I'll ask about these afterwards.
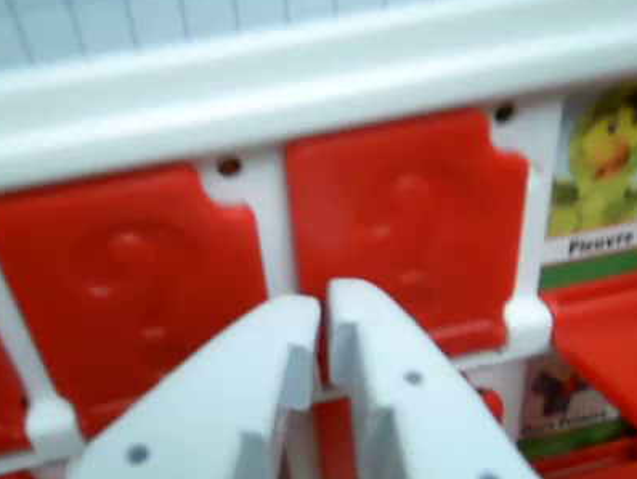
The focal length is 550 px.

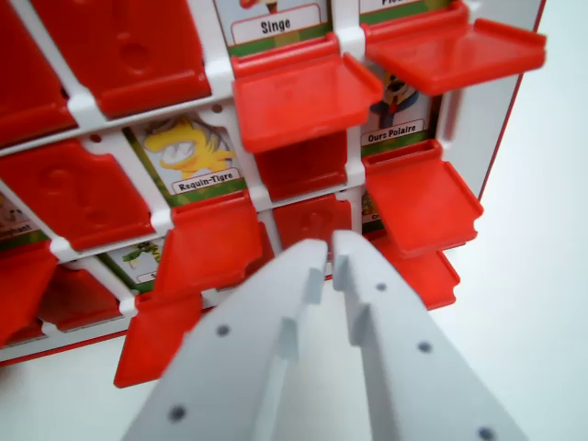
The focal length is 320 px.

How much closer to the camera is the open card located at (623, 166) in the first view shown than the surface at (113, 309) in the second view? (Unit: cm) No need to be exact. 5 cm
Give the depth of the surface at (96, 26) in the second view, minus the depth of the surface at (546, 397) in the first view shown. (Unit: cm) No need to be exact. -4 cm
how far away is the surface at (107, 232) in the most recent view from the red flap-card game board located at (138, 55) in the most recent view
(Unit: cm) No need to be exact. 6 cm
